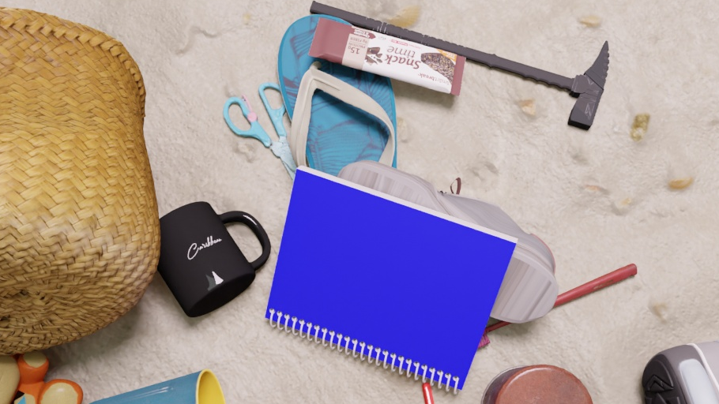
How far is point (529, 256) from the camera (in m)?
0.665
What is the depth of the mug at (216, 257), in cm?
72.4
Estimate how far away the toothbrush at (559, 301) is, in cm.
73.1
